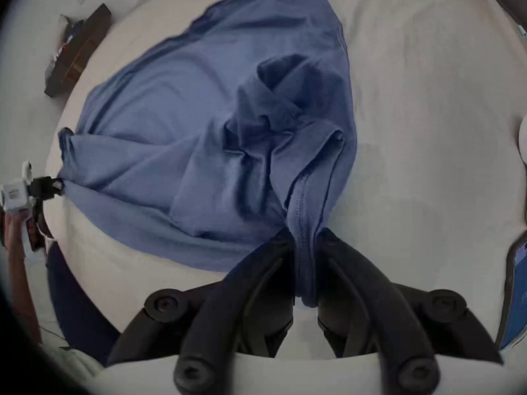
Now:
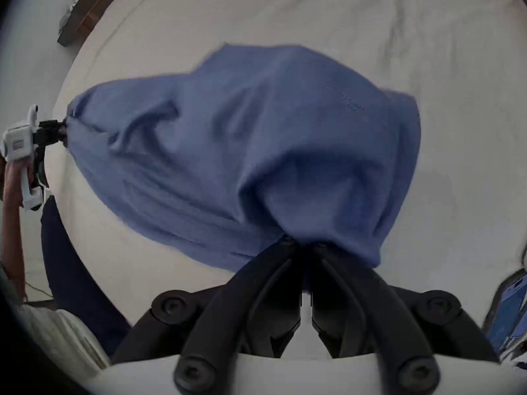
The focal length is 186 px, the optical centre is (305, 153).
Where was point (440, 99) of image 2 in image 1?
[401, 95]
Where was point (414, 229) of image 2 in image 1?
[401, 215]
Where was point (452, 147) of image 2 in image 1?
[421, 134]
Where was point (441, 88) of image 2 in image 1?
[401, 85]
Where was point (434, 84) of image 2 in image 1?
[394, 83]
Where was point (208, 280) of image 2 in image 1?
hidden
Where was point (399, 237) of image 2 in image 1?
[388, 224]
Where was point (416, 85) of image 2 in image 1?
[377, 87]
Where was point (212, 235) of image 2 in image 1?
[217, 253]
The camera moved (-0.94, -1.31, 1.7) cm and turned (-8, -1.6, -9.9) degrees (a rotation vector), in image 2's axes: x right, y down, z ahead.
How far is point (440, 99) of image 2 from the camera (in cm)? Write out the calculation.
In image 1: (401, 95)
Lens distortion: too large to triangulate
Estimated depth ≈ 12.6 cm
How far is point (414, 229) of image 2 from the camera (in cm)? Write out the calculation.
In image 1: (401, 215)
Lens distortion: too large to triangulate
Estimated depth ≈ 11.2 cm
